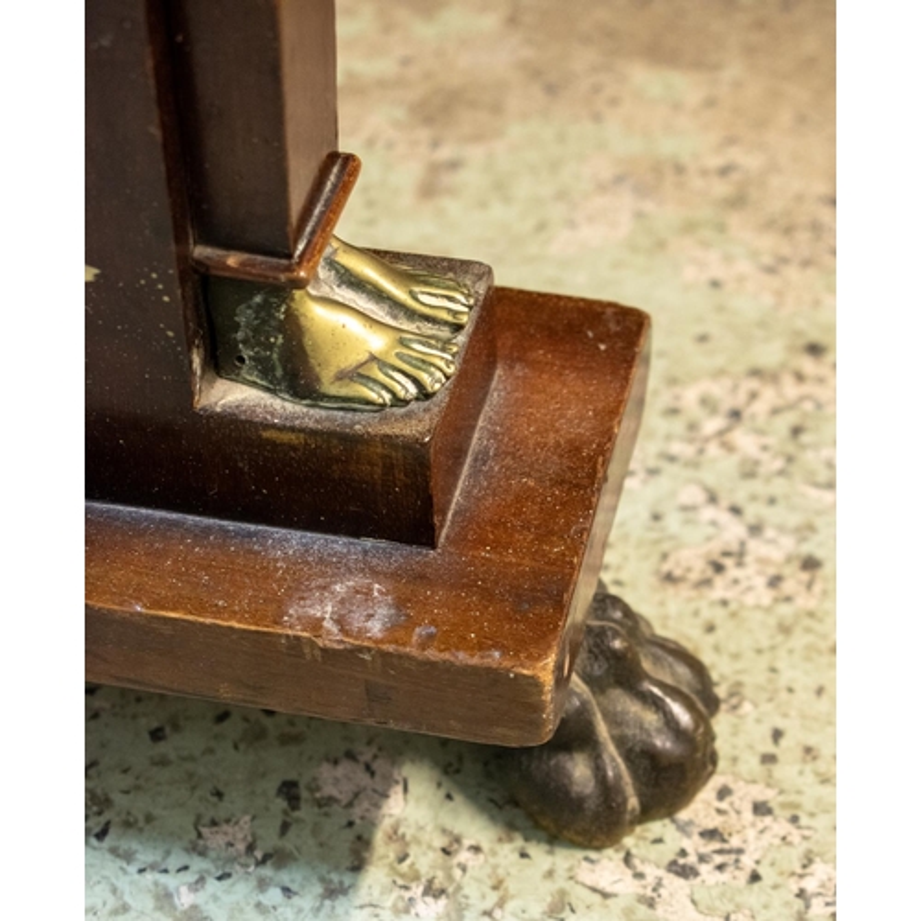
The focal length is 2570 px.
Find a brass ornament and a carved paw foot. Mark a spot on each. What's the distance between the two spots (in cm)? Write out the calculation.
Brass ornament: pixel (341, 332), depth ~ 68.7 cm
Carved paw foot: pixel (621, 734), depth ~ 75.3 cm
Difference across the image ~ 13.9 cm
Depth difference = 75.3 - 68.7 = 6.6 cm
Distance = sqrt(difference across the image**2 + depth difference**2) = sqrt(13.9**2 + 6.6**2) = 15.4 cm
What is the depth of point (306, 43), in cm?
65.4
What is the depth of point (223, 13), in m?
0.632
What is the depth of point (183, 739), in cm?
78.7
